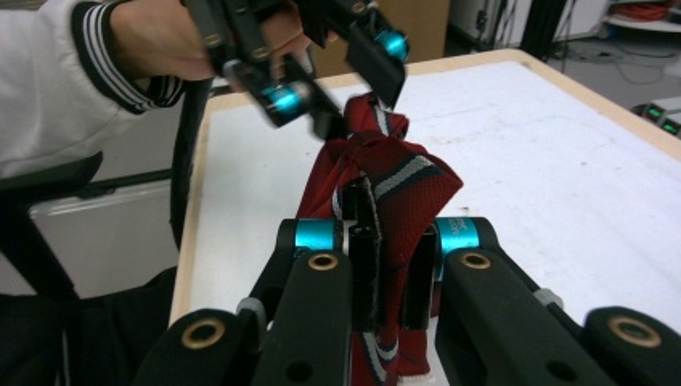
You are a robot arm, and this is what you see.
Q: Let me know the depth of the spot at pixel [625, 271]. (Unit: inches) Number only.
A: 10.8
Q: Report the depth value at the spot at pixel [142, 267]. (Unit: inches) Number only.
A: 46.3
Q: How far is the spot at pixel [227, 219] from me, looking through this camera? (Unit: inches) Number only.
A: 13.9
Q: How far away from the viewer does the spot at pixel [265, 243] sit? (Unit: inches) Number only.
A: 12.7
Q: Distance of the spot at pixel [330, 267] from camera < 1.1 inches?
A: no
